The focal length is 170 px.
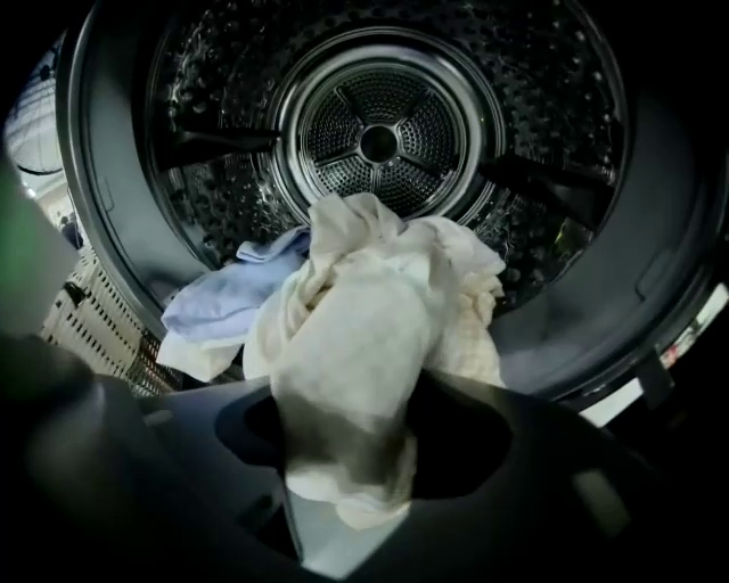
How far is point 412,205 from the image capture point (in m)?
0.391

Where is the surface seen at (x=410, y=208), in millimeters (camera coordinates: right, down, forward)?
(122, -196, 395)

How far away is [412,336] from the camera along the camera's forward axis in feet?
0.273

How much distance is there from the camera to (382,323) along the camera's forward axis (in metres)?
0.084

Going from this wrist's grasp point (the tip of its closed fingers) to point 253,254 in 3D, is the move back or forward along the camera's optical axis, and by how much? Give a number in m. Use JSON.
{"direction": "forward", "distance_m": 0.028}

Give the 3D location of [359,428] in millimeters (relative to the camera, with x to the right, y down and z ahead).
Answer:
(-1, 65, 67)

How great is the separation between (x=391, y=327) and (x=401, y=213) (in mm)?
388

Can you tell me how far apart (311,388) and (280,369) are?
0.016 metres

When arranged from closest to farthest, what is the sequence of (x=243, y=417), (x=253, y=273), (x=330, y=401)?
1. (x=243, y=417)
2. (x=330, y=401)
3. (x=253, y=273)

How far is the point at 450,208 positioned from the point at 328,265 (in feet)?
1.279

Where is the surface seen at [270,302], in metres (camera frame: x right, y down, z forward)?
(-0.060, 0.010, 0.107)

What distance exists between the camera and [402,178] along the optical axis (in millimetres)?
369

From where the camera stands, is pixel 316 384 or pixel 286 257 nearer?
pixel 316 384

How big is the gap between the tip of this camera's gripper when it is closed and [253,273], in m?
0.111

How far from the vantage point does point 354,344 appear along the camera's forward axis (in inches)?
3.12

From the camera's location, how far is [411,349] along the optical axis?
0.266 feet

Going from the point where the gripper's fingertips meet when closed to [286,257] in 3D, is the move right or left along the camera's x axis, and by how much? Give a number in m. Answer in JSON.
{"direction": "left", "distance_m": 0.058}

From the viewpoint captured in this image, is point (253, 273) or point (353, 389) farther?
point (253, 273)

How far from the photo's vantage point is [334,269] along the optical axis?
0.339ft

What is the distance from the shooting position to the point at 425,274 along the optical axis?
0.302 ft

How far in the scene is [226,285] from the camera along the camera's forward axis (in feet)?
0.407

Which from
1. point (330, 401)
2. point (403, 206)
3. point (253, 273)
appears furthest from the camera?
point (403, 206)

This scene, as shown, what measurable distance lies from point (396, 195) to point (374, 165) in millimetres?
92

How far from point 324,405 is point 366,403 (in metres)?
0.019

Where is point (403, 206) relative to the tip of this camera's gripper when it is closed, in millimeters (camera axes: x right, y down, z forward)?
(112, -255, 290)
